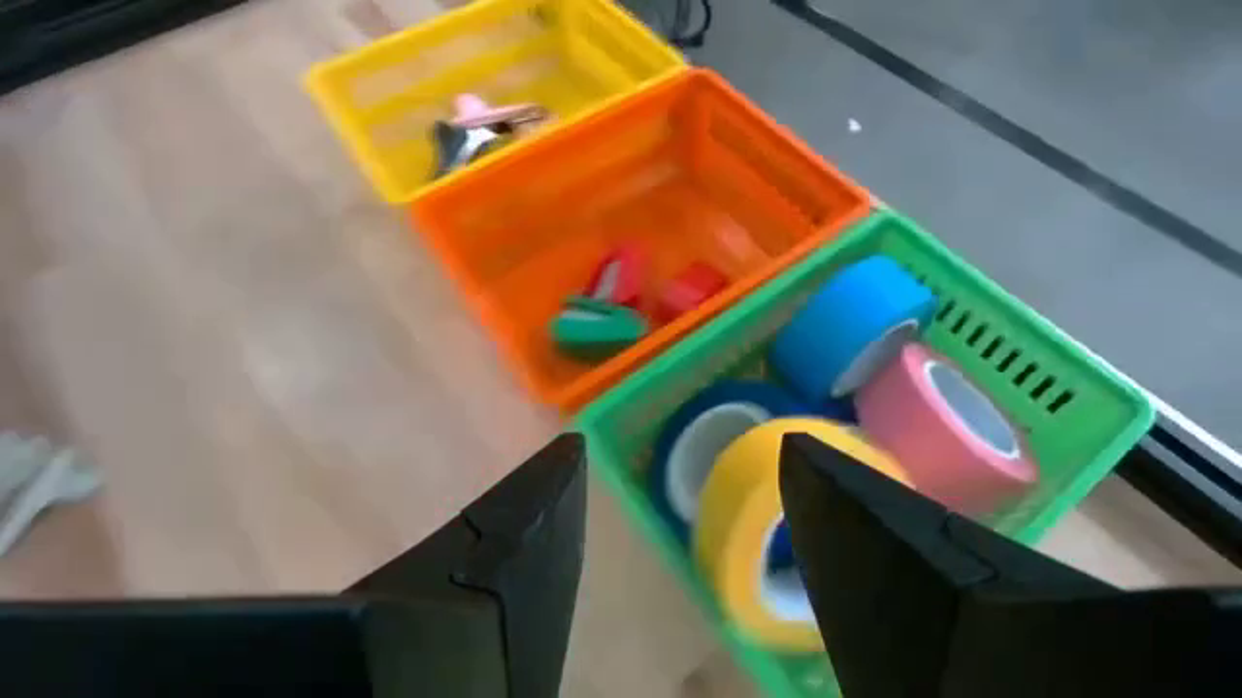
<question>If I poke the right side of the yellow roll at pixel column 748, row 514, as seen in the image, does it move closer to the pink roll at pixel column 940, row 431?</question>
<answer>no</answer>
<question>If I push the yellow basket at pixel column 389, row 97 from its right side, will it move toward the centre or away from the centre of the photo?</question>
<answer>away from the centre</answer>
